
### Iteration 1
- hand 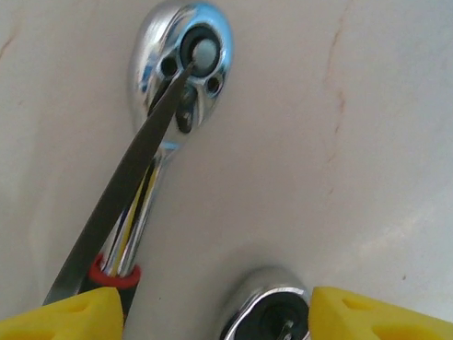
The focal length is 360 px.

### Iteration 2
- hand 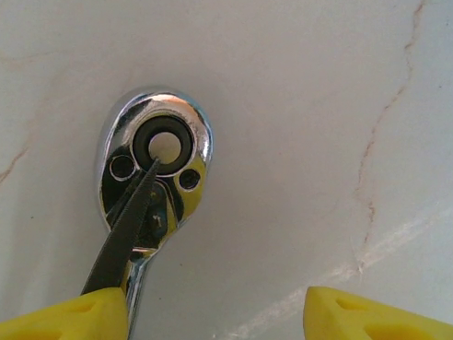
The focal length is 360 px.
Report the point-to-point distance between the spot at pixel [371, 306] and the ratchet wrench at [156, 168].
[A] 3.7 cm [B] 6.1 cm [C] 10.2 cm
B

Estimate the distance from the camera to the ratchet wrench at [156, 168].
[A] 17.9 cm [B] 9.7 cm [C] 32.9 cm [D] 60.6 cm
B

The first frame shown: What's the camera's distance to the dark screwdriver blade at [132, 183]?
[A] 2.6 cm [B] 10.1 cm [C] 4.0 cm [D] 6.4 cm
B

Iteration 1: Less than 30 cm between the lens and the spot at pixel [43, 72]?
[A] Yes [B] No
A

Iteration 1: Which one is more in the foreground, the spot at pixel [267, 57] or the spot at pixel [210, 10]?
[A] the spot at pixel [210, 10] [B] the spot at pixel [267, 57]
A

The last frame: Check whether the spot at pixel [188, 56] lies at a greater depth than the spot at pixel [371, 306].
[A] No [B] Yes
B

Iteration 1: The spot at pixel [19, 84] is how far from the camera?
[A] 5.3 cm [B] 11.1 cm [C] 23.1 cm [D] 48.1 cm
B

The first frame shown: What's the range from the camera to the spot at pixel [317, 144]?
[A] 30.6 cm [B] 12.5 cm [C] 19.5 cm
B

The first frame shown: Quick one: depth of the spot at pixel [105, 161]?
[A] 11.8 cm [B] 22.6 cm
A

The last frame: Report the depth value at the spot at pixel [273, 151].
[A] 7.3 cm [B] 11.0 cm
B

